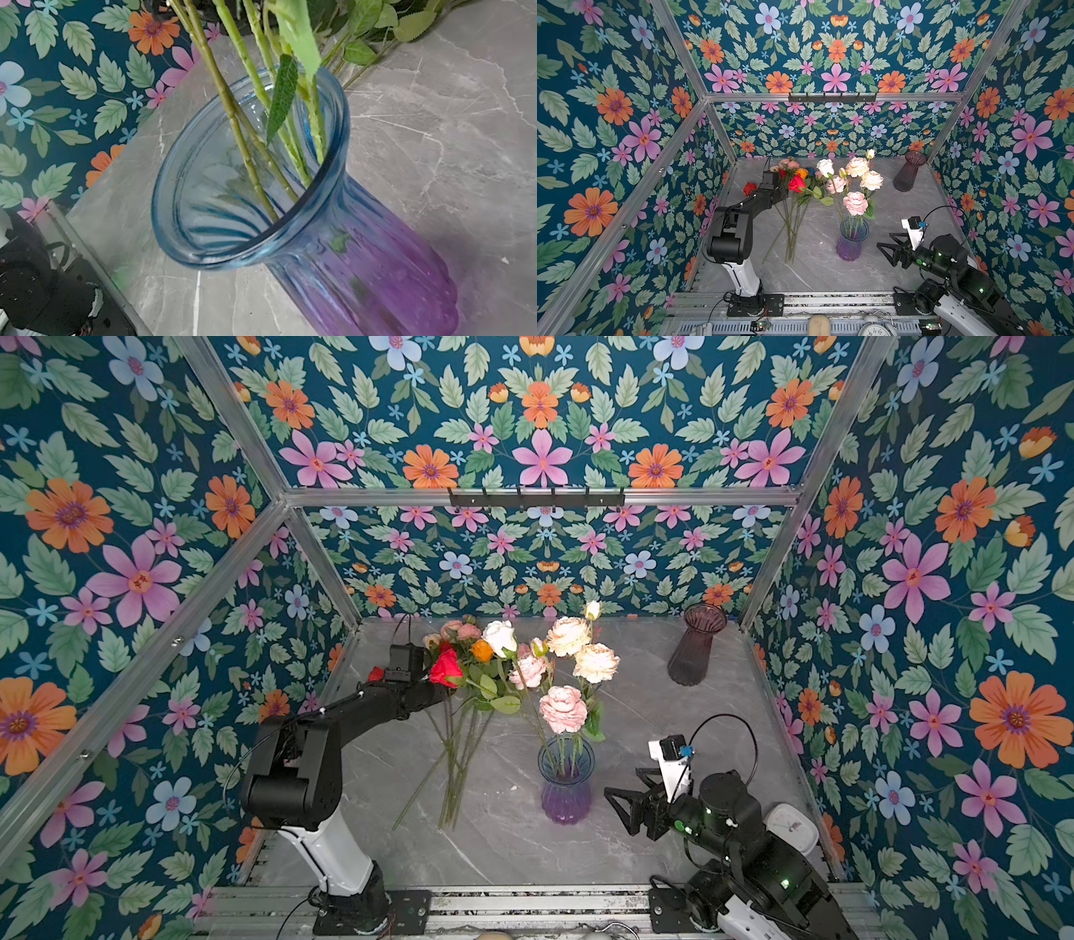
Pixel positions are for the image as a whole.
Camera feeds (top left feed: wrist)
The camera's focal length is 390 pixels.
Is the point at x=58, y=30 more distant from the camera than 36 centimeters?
yes
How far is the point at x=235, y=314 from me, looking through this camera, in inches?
16 inches
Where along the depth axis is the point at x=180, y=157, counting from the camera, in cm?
21 centimeters
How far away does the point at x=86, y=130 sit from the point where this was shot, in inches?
32 inches
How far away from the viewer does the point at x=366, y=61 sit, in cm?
50 centimeters
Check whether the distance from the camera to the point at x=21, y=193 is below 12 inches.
no
